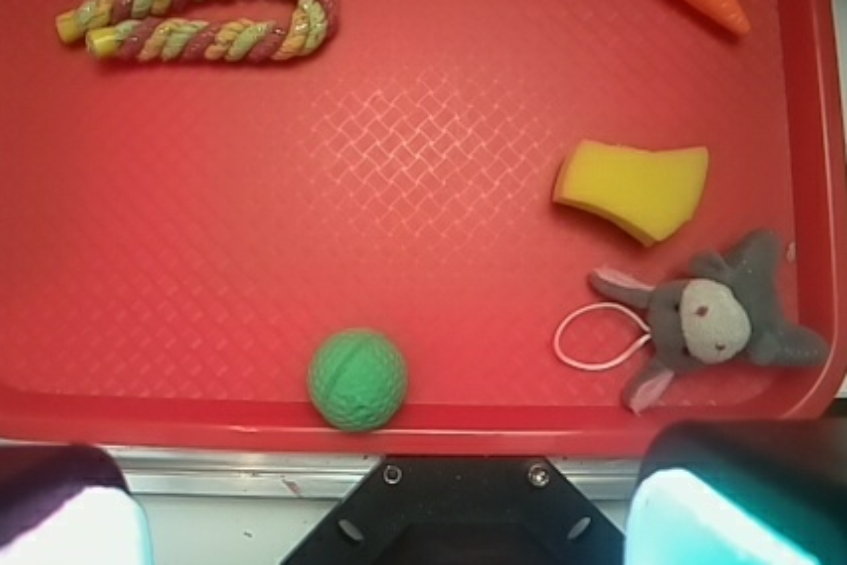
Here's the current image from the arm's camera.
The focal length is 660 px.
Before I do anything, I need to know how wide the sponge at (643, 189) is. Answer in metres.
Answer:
approx. 0.038 m
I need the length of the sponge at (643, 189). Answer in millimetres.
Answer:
approx. 63 mm
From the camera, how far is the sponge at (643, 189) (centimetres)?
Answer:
approx. 29.0 cm
